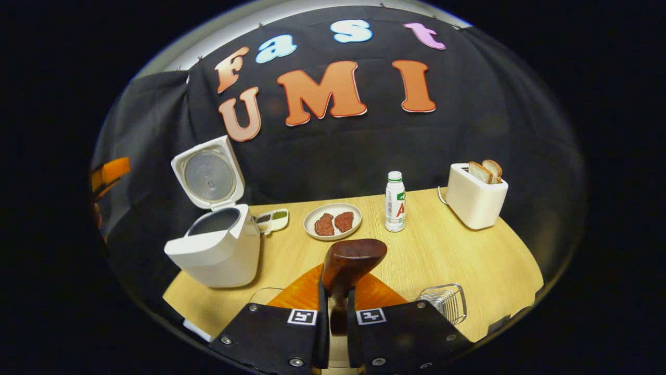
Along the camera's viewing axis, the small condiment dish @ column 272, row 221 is 25.4 in out.
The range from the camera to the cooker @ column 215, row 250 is 10.1 in.
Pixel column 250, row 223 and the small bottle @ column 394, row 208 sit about 16.3 in from each other.
